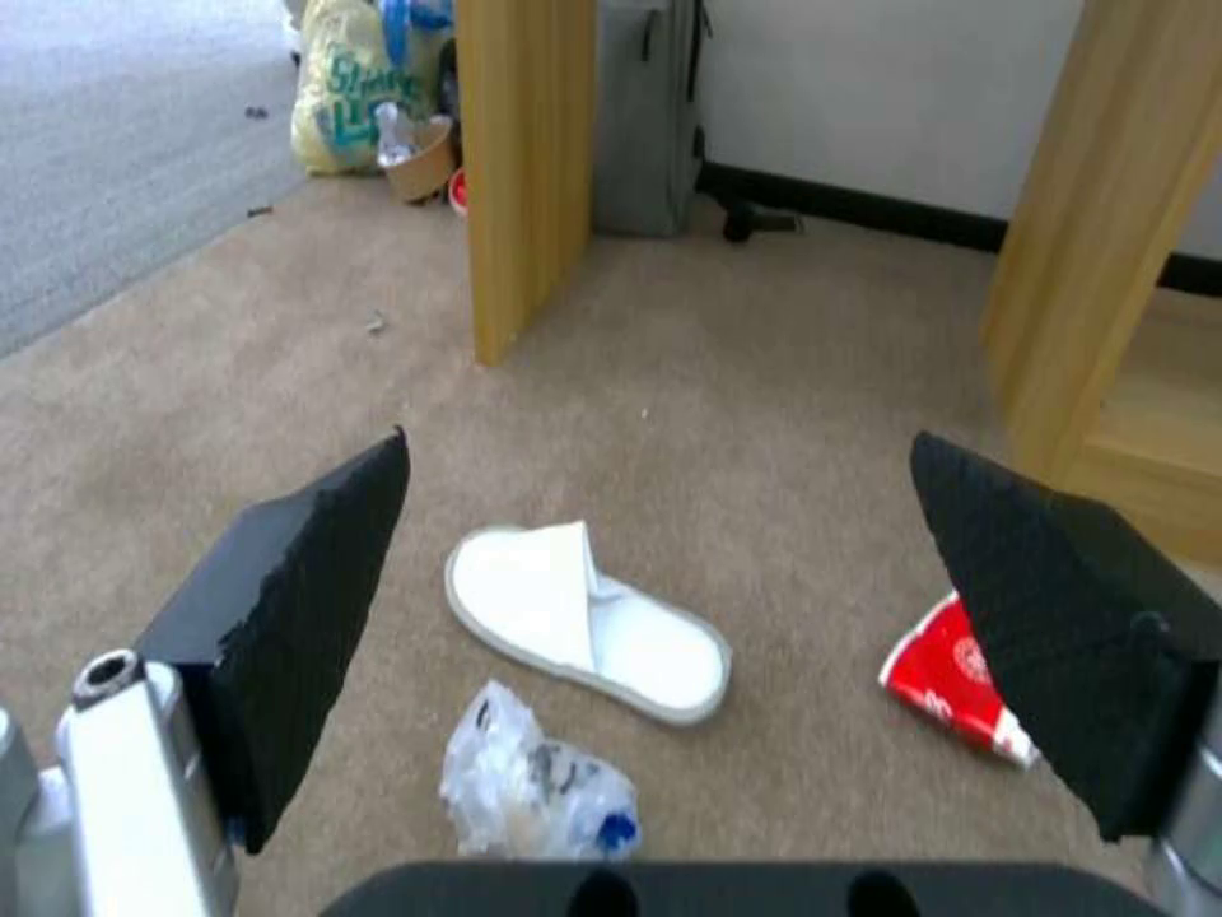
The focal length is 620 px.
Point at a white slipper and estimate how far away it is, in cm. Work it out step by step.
Pixel: (528, 590)
Opposite edges: (452, 551), (729, 664)
Apparent size = sqrt((729 - 452)^2 + (664 - 551)^2) = 299 px
Real size ≈ 26.7 cm
Distance from the camera = focal length * real size / apparent size = 620 * 26.7 / 299 = 55.4 cm
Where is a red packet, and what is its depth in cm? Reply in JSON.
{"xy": [936, 670], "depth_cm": 51.6}
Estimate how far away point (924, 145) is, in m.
1.14
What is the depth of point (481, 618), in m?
0.54
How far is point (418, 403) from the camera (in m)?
0.77
